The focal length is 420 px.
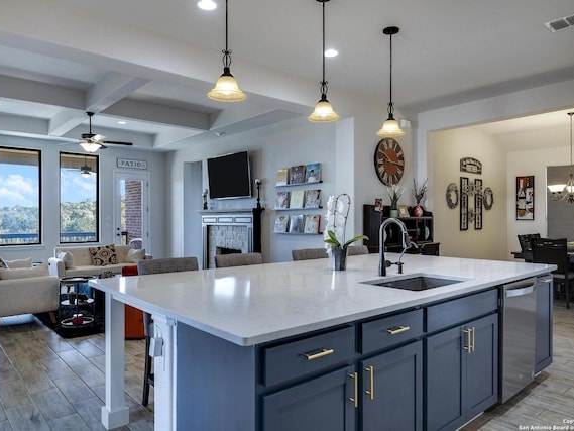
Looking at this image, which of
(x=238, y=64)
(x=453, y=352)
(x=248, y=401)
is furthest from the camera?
(x=238, y=64)

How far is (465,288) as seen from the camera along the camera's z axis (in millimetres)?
2345

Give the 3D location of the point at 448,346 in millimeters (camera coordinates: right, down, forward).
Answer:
(867, 705, 2277)

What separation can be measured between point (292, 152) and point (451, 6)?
3764mm

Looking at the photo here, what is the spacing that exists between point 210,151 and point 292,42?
4804 millimetres

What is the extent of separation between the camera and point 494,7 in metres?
3.30

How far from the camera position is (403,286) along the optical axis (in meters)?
2.82

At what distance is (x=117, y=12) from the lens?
333 cm

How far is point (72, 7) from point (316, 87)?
2.74 meters

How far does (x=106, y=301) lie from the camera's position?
8.25 feet

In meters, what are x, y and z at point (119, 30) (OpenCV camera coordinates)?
(-1.41, -1.55, 3.53)

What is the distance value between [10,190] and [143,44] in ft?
20.1

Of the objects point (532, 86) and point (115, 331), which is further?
point (532, 86)

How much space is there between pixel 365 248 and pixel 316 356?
2831 millimetres

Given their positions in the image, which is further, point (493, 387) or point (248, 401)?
point (493, 387)

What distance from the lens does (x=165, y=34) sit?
377 centimetres

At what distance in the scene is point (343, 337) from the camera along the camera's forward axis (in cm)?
170

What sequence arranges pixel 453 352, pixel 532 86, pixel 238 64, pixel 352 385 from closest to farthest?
pixel 352 385 < pixel 453 352 < pixel 238 64 < pixel 532 86

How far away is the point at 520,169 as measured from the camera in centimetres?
913

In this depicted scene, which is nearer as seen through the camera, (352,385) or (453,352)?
(352,385)

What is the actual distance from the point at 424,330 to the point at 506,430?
102 cm

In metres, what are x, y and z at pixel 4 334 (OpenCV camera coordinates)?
(-3.06, 1.29, 4.53)

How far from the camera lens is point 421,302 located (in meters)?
2.03
